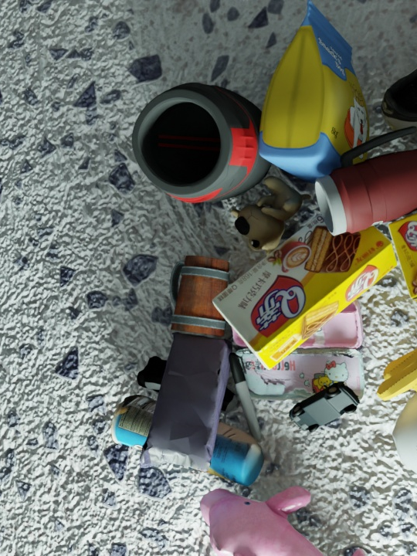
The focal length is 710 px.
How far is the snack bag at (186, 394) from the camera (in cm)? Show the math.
Edges: (203, 336), (174, 464)
Actual size parallel to the image plane ≈ 18.5 cm
Size in the image = sqrt((203 - 174)^2 + (464 - 336)^2) = 131 px
Depth = focal length * actual size / size in the image = 710 * 18.5 / 131 = 100.3 cm
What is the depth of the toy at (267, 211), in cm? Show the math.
Edges: (287, 184), (248, 246)
Actual size parallel to the image plane ≈ 10.5 cm
Size in the image = sqrt((287 - 248)^2 + (246 - 184)^2) = 73 px
Depth = focal length * actual size / size in the image = 710 * 10.5 / 73 = 102.1 cm
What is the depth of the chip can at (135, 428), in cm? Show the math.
Edges: (115, 413), (262, 465)
Actual size parallel to the image plane ≈ 23.1 cm
Size in the image = sqrt((262 - 115)^2 + (465 - 413)^2) = 156 px
Depth = focal length * actual size / size in the image = 710 * 23.1 / 156 = 105.1 cm
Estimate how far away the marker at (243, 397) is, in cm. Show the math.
Edges: (230, 353), (258, 442)
Actual size parallel to the image plane ≈ 13.6 cm
Size in the image = sqrt((258 - 230)^2 + (442 - 353)^2) = 93 px
Depth = focal length * actual size / size in the image = 710 * 13.6 / 93 = 103.8 cm
